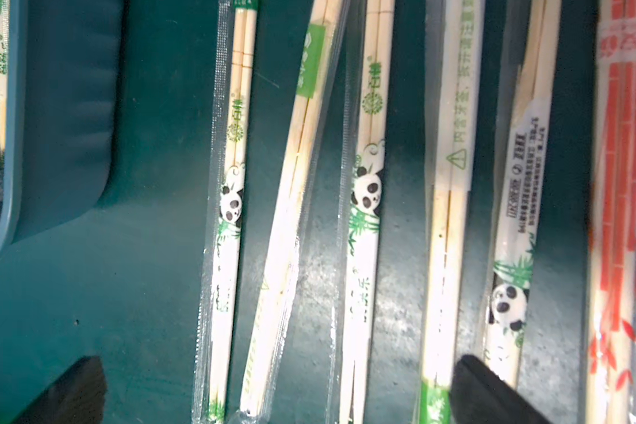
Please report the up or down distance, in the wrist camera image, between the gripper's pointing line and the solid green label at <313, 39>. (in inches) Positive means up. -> +2.4
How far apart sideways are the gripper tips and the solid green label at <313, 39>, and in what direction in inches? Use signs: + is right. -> +0.7
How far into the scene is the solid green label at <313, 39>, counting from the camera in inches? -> 6.2
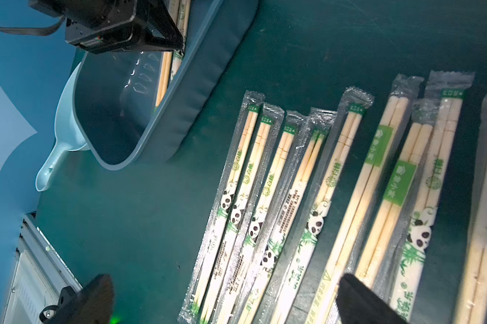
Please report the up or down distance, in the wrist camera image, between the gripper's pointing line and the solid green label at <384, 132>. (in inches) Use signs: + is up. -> +0.9
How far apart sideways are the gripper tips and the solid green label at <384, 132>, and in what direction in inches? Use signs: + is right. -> +4.6
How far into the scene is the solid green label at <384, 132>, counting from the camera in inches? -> 6.9
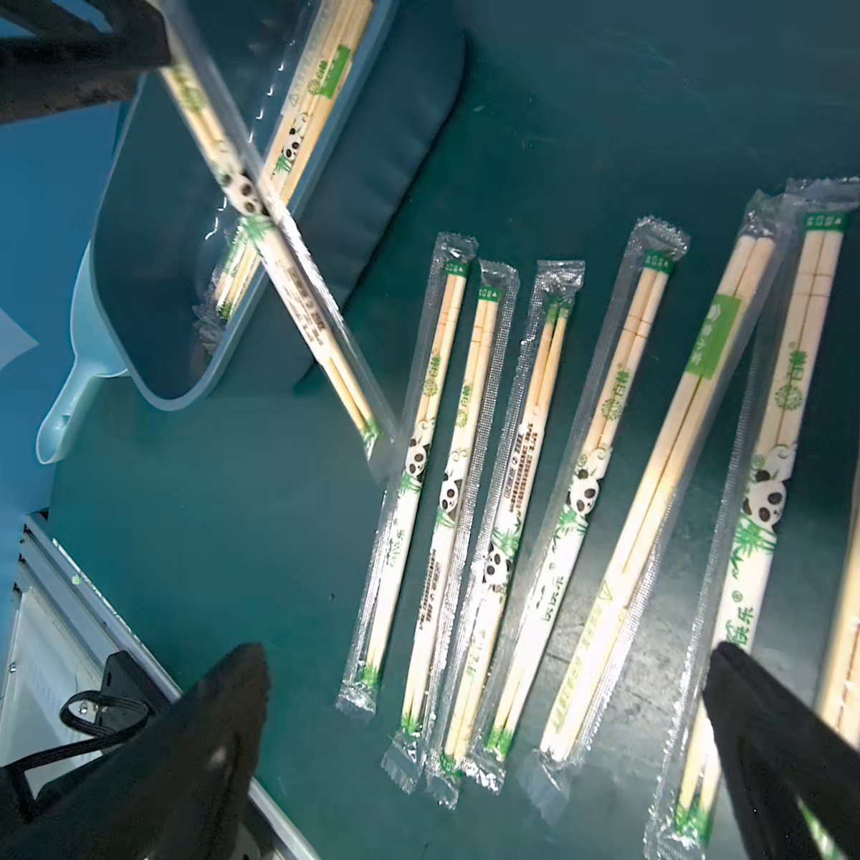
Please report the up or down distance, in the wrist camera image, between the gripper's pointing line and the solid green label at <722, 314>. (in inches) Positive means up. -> +1.6
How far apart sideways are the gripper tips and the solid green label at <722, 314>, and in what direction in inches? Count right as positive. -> +3.4
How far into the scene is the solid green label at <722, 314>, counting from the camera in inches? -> 6.7
